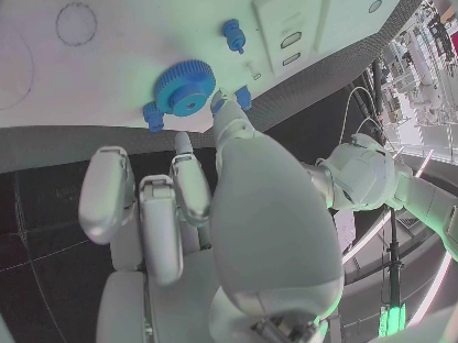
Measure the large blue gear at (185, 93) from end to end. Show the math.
Physical span ≈ 4.4 cm
Edge pixels: (176, 64), (192, 112)
Apparent span = √((192 − 176)² + (112 − 64)²) = 51 px
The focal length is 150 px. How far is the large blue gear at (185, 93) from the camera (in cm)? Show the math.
Depth = focal length × physical span ÷ apparent span = 150 × 4.4 ÷ 51 = 12.9 cm
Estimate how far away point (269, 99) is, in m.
0.298
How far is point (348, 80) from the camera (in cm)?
38.9
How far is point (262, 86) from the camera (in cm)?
22.5
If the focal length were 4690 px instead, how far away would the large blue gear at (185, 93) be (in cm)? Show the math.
Depth = focal length × physical span ÷ apparent span = 4690 × 4.4 ÷ 51 = 404.6 cm
